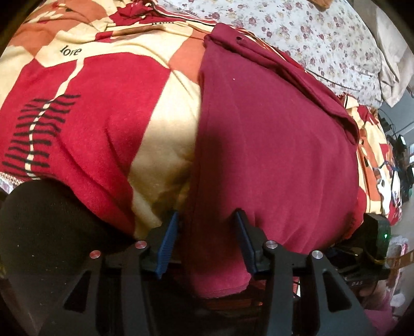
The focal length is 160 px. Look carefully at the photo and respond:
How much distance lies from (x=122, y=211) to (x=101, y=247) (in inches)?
1.39

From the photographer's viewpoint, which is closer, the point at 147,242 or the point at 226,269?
the point at 147,242

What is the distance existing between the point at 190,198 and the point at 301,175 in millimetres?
125

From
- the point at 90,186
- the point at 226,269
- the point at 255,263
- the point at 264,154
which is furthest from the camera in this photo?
the point at 264,154

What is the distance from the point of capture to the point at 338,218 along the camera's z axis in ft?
0.579

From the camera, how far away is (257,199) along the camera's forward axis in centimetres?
13.0

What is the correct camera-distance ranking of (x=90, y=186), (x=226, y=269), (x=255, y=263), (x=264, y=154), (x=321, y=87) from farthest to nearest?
(x=321, y=87), (x=264, y=154), (x=226, y=269), (x=90, y=186), (x=255, y=263)

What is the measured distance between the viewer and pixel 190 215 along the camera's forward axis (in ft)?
0.372

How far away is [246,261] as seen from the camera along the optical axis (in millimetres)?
78

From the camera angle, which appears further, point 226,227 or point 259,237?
point 226,227

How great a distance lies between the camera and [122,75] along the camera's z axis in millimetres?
120

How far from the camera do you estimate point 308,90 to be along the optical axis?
0.740ft

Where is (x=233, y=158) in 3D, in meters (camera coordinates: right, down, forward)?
(0.020, -0.012, 0.123)

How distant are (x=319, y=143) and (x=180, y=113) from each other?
0.192m

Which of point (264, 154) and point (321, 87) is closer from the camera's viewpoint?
point (264, 154)

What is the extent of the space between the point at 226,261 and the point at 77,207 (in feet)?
0.401

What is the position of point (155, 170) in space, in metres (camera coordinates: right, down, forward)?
(-0.038, -0.002, 0.114)

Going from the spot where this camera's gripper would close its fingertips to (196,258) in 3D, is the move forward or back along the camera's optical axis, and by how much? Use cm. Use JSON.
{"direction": "back", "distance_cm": 2.1}

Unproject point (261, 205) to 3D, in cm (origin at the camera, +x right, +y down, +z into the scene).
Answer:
(4.7, 2.8, 13.1)

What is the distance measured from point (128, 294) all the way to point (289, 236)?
0.154 metres

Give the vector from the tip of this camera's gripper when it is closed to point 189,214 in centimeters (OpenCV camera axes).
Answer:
(-1.3, -0.5, -1.7)

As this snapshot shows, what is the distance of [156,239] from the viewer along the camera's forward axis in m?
0.082

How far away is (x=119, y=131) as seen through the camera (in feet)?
0.349

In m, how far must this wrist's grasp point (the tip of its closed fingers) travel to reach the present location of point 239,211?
0.031

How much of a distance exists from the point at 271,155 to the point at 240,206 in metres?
0.065

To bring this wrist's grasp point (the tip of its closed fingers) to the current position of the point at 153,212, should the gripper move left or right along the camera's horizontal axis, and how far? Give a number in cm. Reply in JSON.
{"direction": "left", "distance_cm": 4.0}

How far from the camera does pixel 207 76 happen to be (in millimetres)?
148
